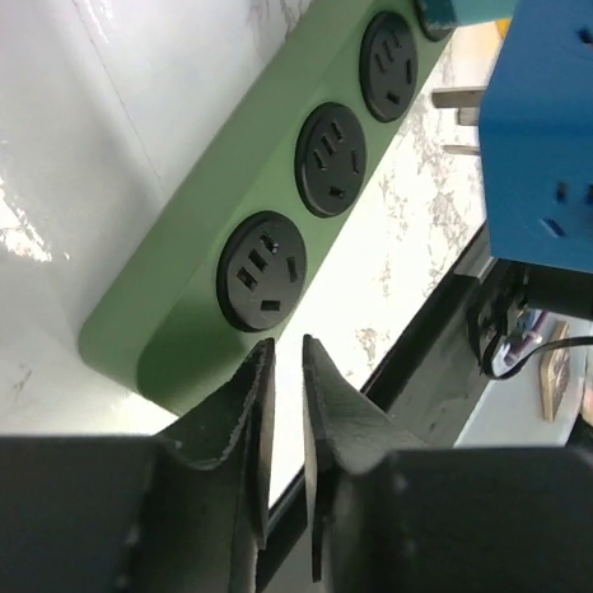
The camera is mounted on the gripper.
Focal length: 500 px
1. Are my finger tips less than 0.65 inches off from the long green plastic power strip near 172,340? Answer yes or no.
No.
